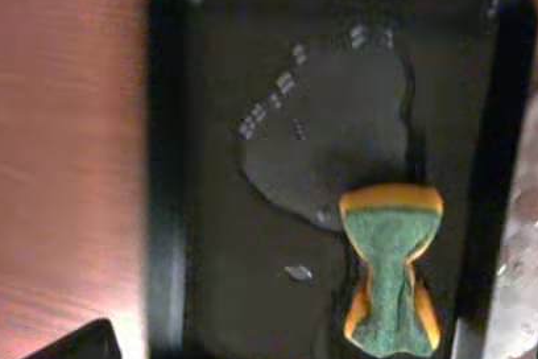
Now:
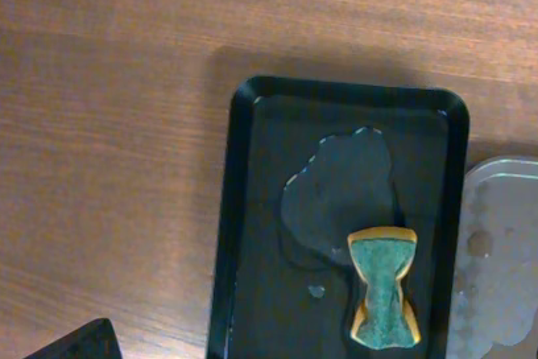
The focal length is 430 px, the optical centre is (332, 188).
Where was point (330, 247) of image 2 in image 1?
[315, 210]
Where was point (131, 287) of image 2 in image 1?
[43, 264]
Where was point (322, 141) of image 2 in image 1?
[298, 51]
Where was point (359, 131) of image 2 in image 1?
[356, 32]
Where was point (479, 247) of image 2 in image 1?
[530, 211]
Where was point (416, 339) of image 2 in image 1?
[433, 344]
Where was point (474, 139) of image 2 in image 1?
[536, 45]
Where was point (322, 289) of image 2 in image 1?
[305, 270]
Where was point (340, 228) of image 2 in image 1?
[330, 184]
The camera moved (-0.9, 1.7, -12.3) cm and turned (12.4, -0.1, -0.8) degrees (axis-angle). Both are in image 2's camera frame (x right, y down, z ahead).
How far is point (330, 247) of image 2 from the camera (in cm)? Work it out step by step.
In image 1: (315, 210)
Lens distortion: small
Without the rotation = (315, 210) rotated by (-12.4, 0.1, 0.8) degrees = (314, 306)
Disparity in y = 306 - 247 = 59 px
Pixels from centre = 306 - 188 = 118 px
Depth = (focal length * move down - pixels from centre * move ahead) / disparity = (430 * 1.7 - 118 * (-12.3)) / 59 = (731 - (-1451.4)) / 59 = 2182.4 / 59 = 37.0 cm
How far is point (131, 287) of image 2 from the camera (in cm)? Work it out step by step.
In image 1: (43, 264)
Lens distortion: small
Without the rotation = (43, 264) rotated by (-12.4, 0.1, 0.8) degrees = (24, 361)
Disparity in x = 24 - 131 = -107 px
Pixels from centre = 24 - 332 = -308 px
Depth = (focal length * move right - pixels from centre * move ahead) / disparity = (430 * (-0.9) - (-308) * (-12.3)) / (-107) = (-387 - 3788.4) / (-107) = -4175.4 / (-107) = 39.0 cm
